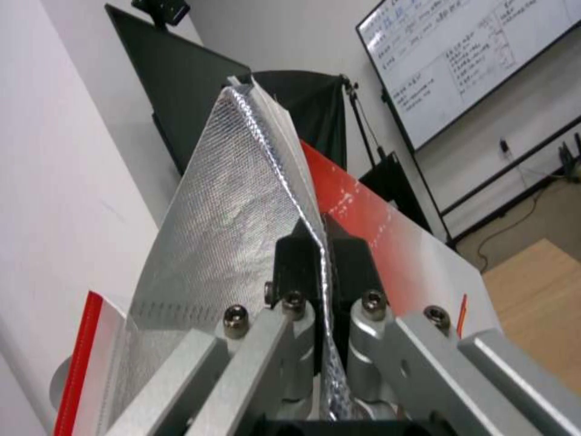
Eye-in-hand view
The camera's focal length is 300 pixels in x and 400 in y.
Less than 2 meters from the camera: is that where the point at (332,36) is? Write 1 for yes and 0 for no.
0
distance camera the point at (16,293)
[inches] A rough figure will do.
43 inches from the camera.
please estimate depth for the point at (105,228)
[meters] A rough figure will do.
Somewhere near 0.95 meters.
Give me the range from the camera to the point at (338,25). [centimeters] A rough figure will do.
Depth: 243 centimeters.
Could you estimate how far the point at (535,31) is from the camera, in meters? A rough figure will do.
I'd estimate 2.00 meters.
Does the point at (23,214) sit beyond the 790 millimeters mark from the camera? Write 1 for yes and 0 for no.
1
